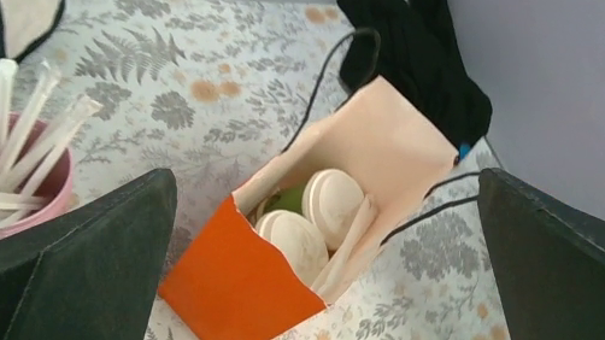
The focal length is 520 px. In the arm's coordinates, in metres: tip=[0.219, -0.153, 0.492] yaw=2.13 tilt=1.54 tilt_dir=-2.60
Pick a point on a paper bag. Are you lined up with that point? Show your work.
Paper bag: pixel (234, 291)
Where the gripper would land if lowered vertically: below the image
Gap right in the image ≈ 0.062 m
Gap up in the image ≈ 0.069 m
Image right, in the arm's axes = (cos(yaw), sin(yaw)) = (cos(2.13), sin(2.13)) = (-0.531, 0.848)
Image up, in the arm's axes = (-sin(yaw), cos(yaw)) = (-0.848, -0.531)
Move = gap right × image right + gap up × image up = 0.062 × (-0.531, 0.848) + 0.069 × (-0.848, -0.531) = (-0.091, 0.016) m
Goal = tip + move = (0.219, -0.153) + (-0.091, 0.016) = (0.128, -0.137) m
Distance to move = √((-0.091)² + 0.016²) = 0.092 m
Lined up (within 0.02 m)? 0.092 ≥ 0.02, so no
